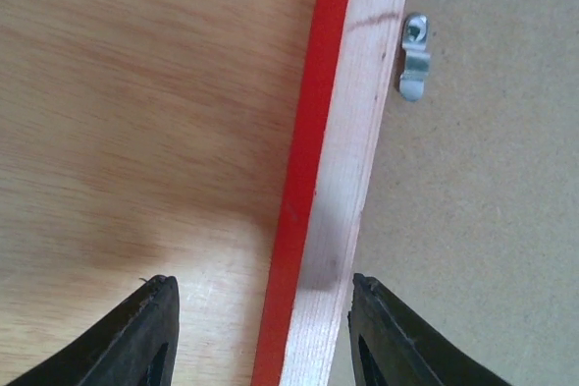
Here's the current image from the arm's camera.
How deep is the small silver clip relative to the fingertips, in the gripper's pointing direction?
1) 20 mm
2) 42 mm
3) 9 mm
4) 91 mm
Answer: 2)
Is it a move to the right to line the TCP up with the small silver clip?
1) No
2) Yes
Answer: 2)
